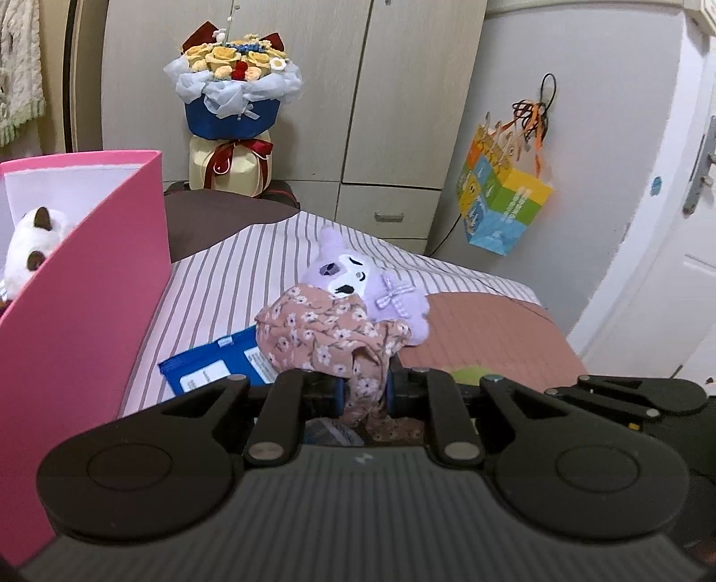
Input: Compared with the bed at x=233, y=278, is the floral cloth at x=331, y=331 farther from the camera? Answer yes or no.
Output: No
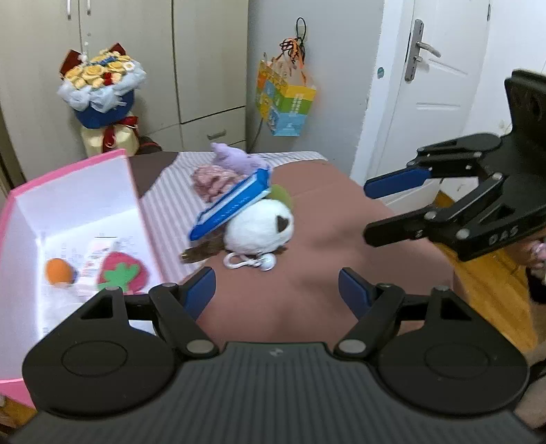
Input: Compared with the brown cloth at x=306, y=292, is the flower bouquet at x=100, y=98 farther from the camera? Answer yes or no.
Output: Yes
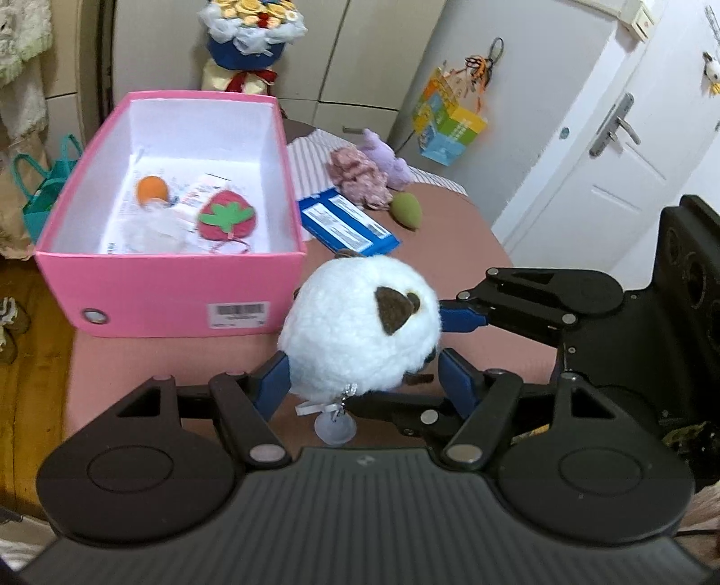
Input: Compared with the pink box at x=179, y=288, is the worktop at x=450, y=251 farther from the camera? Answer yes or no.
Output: Yes
